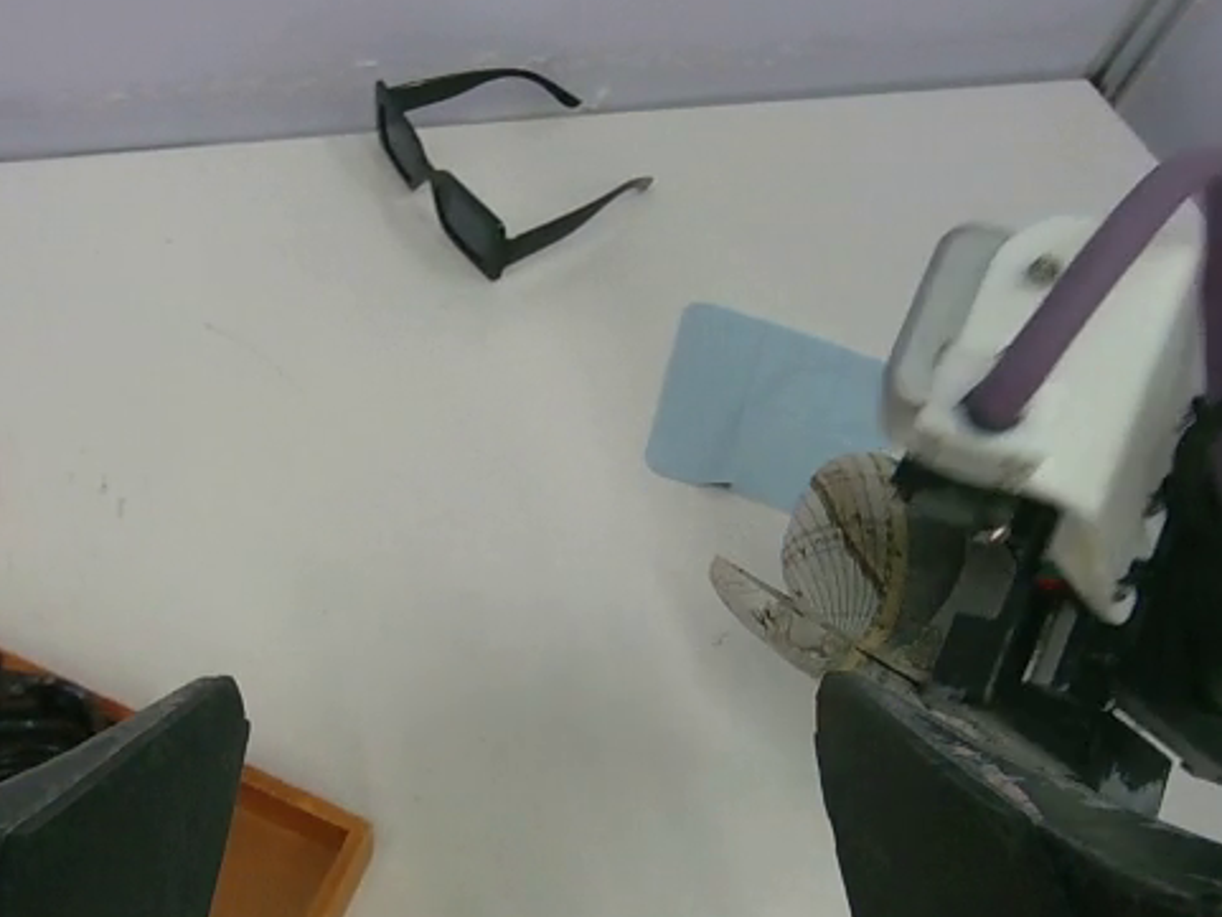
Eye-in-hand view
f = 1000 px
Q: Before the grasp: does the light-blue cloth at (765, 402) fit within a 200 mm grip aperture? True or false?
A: true
